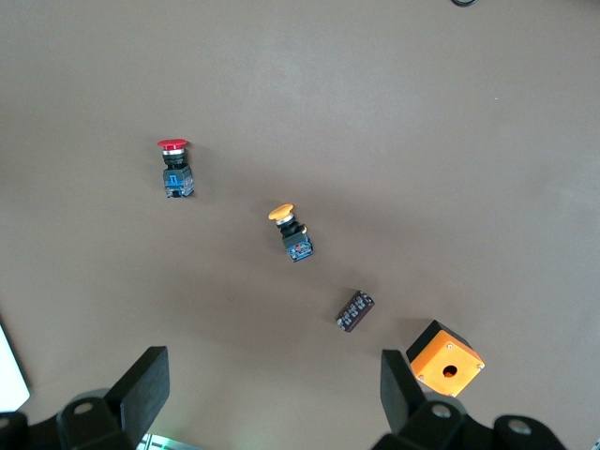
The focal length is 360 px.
To be in line with the red cap at (172, 144), the fingertips should slide 16.2 centimeters left.
Along the tool axis, the red cap at (172, 144) sits beyond the tool tip by 34.3 centimeters.
